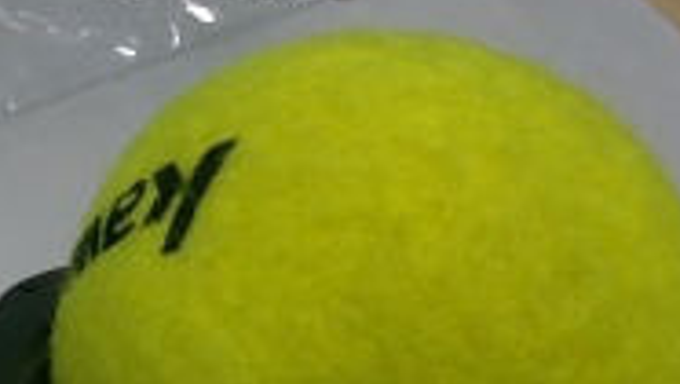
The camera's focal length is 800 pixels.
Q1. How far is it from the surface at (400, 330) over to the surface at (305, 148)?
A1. I get 1.7 centimeters.

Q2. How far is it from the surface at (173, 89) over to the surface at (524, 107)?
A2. I get 24.4 centimeters.

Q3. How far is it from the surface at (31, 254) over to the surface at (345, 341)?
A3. I get 21.5 centimeters.

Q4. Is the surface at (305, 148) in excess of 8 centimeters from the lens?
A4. No

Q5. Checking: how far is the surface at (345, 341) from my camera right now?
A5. The surface at (345, 341) sits about 5.6 centimeters away.

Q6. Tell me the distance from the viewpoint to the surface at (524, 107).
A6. 6.7 centimeters.

